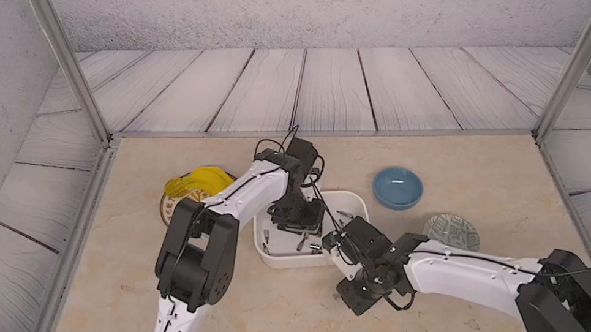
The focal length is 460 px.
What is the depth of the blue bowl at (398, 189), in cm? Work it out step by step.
Actual size ≈ 11.5 cm
Endpoints: (373, 189), (423, 189)
Size in the image = 423 - 373 = 50 px
Distance from the camera = focal length · actual size / size in the image = 460 · 11.5 / 50 = 105.8 cm
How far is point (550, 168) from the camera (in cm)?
121.6
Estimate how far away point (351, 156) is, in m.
1.194
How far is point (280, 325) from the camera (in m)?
0.904
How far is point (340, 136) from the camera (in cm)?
124.4
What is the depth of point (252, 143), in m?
1.227
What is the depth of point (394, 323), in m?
0.904
